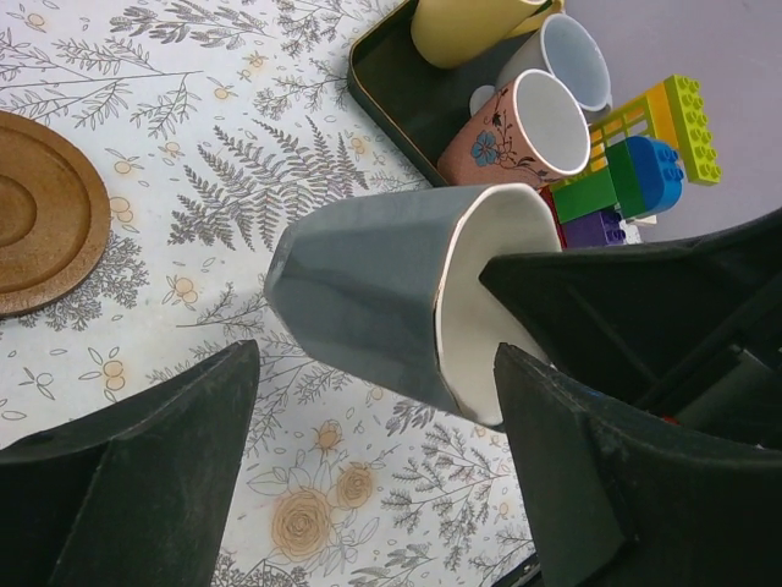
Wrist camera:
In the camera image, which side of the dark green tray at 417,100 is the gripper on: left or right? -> left
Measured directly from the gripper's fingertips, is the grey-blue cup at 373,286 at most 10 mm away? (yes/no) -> No
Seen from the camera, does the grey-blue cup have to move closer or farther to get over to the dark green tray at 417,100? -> farther
